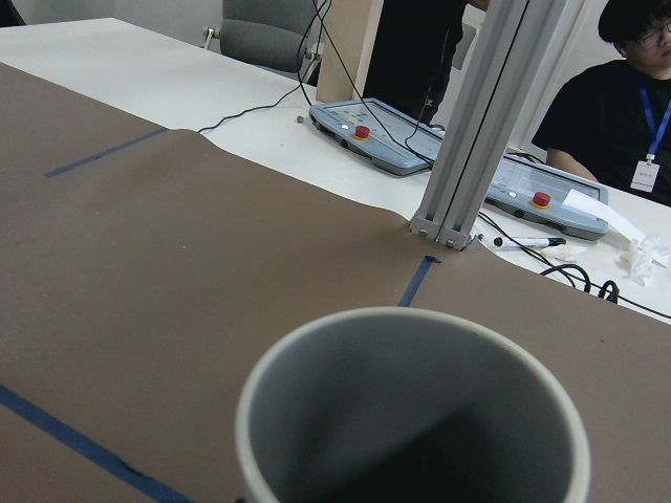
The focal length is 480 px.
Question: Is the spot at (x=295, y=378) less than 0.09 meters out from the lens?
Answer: no

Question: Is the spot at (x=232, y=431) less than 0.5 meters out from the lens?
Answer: yes

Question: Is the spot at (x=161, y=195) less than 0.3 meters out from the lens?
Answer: no

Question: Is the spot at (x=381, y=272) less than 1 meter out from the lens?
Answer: yes

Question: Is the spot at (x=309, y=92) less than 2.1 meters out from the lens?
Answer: yes

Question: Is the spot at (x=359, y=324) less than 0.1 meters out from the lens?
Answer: no

